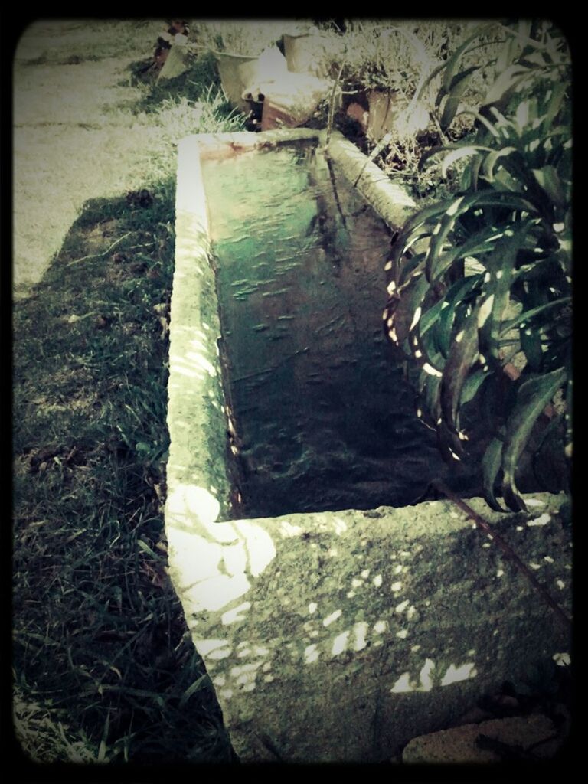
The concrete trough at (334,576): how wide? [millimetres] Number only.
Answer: 677
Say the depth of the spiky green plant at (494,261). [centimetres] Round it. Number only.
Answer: 139
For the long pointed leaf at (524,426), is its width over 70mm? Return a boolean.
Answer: false
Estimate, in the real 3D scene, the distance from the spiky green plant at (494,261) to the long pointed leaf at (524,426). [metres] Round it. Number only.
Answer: 0.30
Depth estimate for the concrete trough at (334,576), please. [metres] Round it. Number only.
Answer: 1.29
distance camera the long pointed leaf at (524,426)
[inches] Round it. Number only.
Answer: 54
